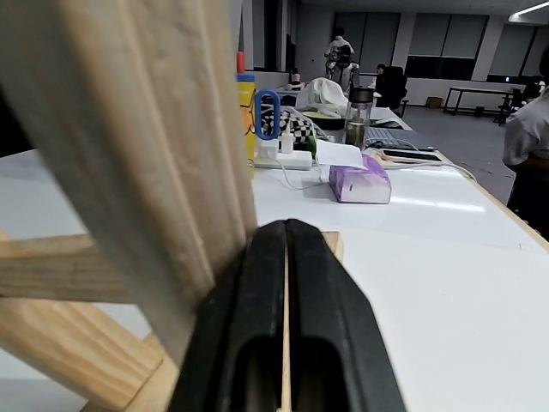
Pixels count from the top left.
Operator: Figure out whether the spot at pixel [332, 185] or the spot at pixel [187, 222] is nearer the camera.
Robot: spot at pixel [187, 222]
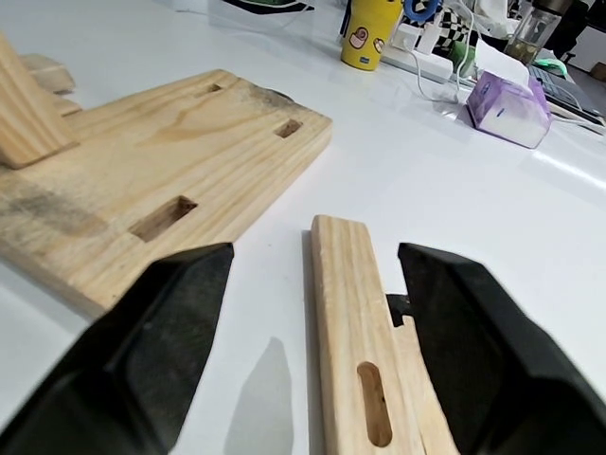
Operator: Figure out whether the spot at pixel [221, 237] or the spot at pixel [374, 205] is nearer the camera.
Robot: spot at pixel [221, 237]
